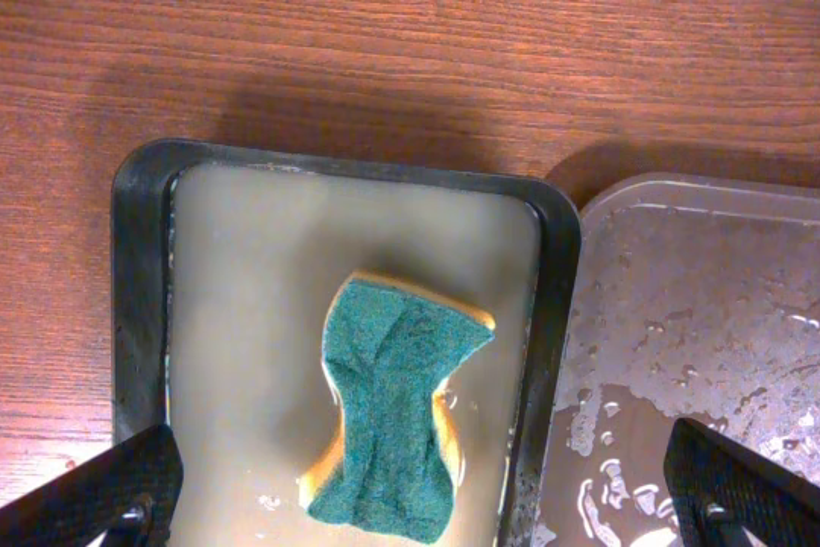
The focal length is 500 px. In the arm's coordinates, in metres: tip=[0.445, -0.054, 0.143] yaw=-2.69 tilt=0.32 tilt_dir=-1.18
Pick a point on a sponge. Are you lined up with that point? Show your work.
Sponge: pixel (433, 509)
Spot straight below the gripper: (418, 315)
Gap right in the image ≈ 0.008 m
Gap up in the image ≈ -0.091 m
Image right, in the arm's axes = (cos(yaw), sin(yaw)) = (cos(-2.69), sin(-2.69)) = (-0.900, -0.436)
Image up, in the arm's axes = (-sin(yaw), cos(yaw)) = (0.436, -0.900)
Move = gap right × image right + gap up × image up = 0.008 × (-0.900, -0.436) + (-0.091) × (0.436, -0.900) = (-0.047, 0.078) m
Goal = tip + move = (0.445, -0.054) + (-0.047, 0.078) = (0.398, 0.024) m
Length of the move = √((-0.047)² + 0.078²) = 0.091 m
Lined up (within 0.02 m)? 0.091 ≥ 0.02, so no
